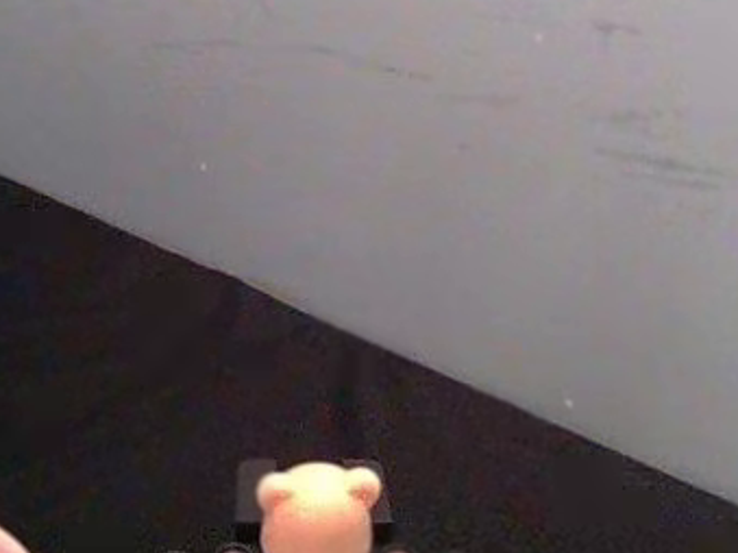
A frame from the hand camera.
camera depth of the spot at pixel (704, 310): 440 millimetres
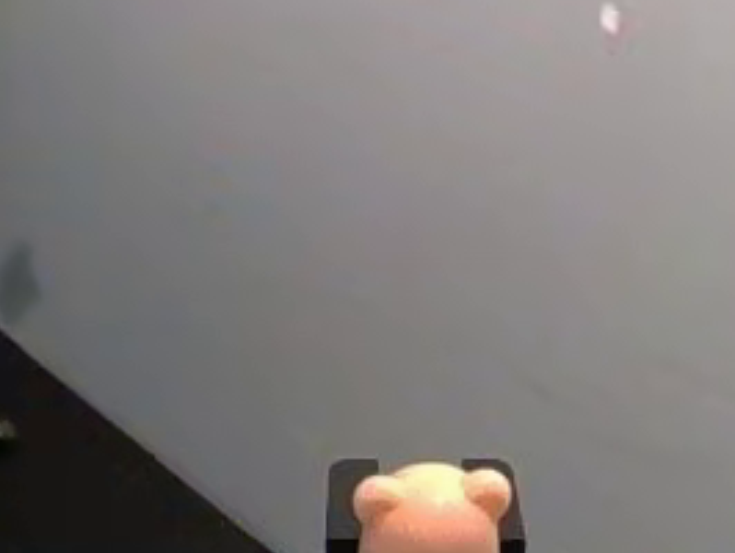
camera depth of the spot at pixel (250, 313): 696 millimetres
